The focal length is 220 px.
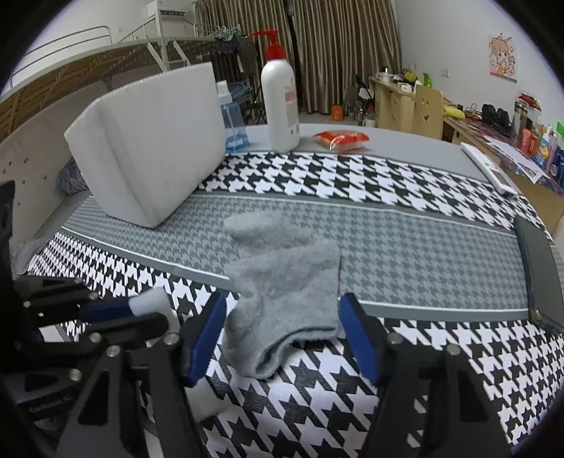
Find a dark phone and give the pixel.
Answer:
(539,268)

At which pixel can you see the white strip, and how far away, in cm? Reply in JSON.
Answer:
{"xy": [152, 301], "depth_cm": 11.1}

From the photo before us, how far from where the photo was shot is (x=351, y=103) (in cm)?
268.7

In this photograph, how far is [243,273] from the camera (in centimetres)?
13.7

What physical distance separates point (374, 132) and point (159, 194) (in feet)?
1.29

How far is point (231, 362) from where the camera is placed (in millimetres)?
115

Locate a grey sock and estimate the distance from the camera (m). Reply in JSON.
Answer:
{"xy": [282, 282], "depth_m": 0.139}

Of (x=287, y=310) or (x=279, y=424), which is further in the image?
(x=287, y=310)

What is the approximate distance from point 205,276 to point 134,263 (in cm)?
9.3

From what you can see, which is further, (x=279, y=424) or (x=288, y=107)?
(x=288, y=107)

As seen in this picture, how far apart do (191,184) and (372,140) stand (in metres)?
0.31

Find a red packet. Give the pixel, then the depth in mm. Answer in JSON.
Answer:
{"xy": [340, 139], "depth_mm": 289}

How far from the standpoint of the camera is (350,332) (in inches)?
3.60

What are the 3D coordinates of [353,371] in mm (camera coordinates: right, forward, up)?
(42, 105, -77)

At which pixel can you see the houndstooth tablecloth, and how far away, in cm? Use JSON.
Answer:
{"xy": [405, 247], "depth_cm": 16.4}

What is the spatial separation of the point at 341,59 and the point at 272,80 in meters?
3.57

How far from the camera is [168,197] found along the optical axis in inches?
8.84

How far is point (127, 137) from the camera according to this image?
0.491ft

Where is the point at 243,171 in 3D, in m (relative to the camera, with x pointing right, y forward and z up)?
(-0.055, 0.289, 0.097)

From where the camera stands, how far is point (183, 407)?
4.3cm

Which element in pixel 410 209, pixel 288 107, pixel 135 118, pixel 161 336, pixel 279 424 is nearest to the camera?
pixel 279 424

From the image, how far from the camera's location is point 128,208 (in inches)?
8.16

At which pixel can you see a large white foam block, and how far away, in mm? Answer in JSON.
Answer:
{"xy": [148, 141], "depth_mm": 175}
